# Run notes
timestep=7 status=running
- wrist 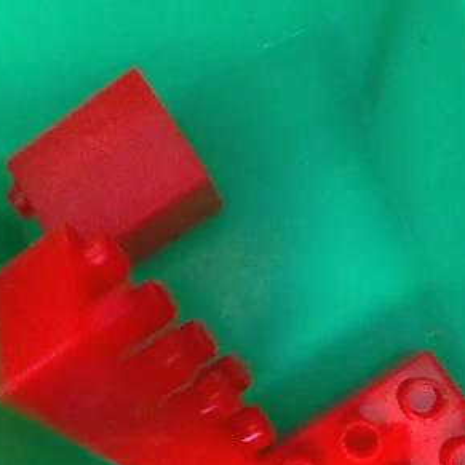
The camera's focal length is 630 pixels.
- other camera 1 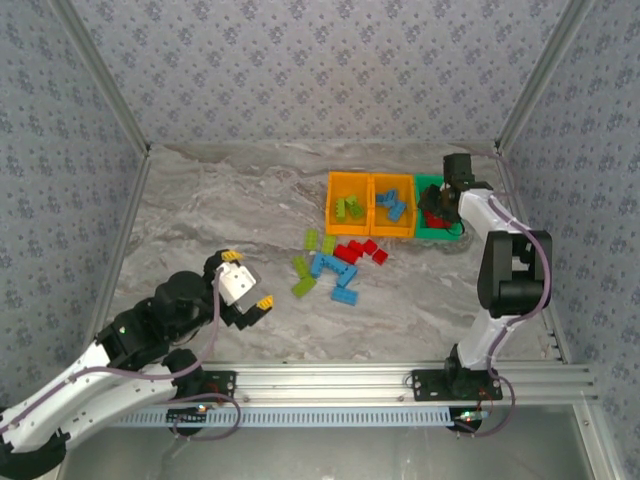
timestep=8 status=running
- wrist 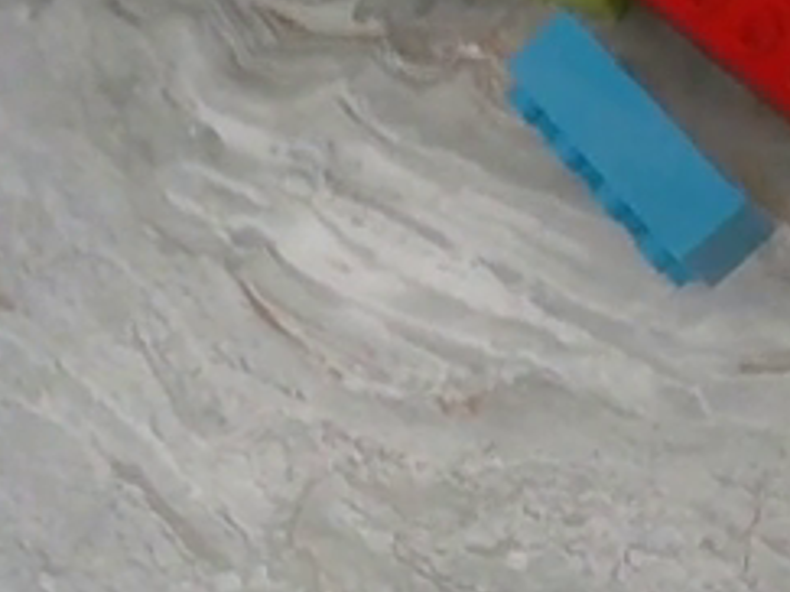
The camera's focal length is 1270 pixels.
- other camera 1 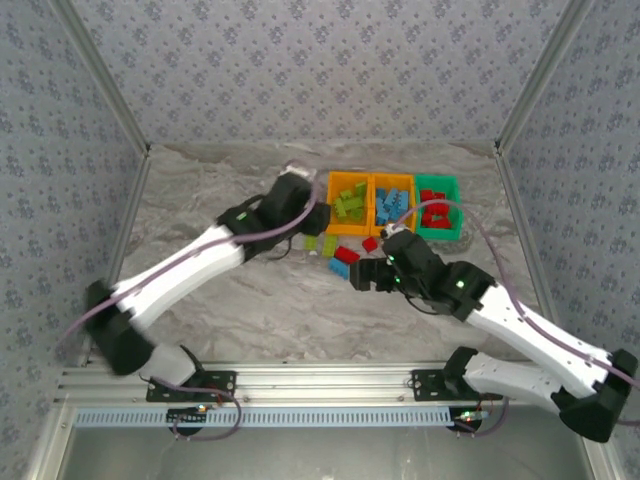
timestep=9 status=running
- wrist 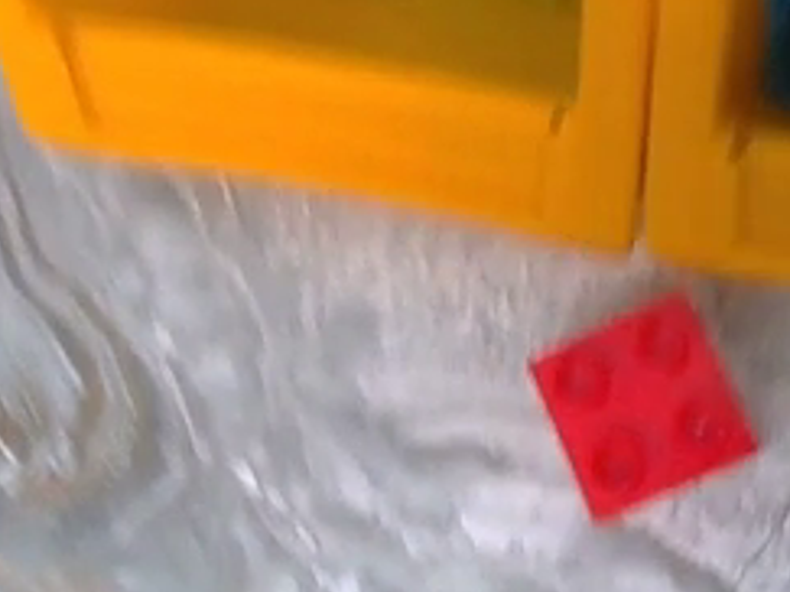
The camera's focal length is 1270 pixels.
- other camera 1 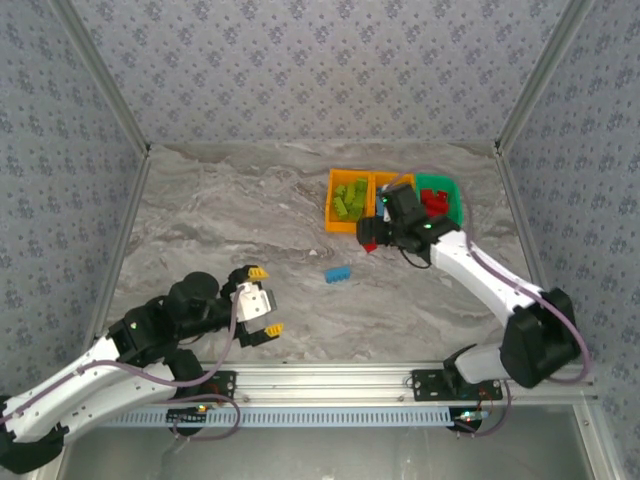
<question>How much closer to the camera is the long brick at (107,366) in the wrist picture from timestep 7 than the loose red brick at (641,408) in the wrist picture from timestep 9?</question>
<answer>11.3 cm.</answer>
